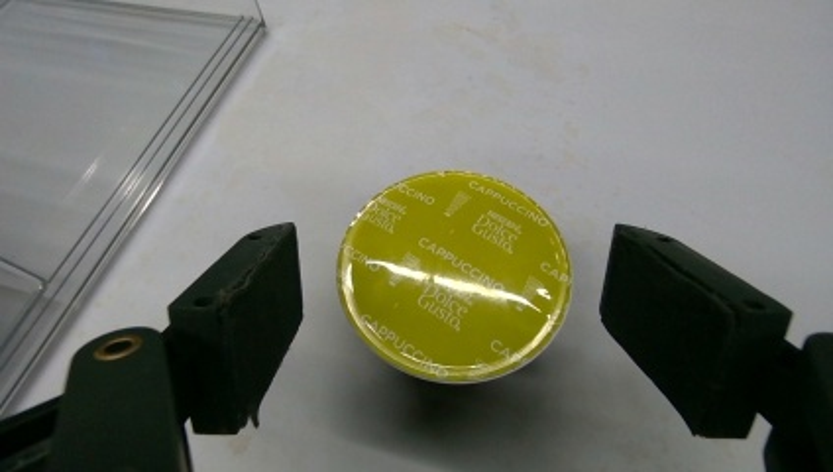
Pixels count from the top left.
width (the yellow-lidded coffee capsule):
53 millimetres.
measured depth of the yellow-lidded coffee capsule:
97 millimetres.
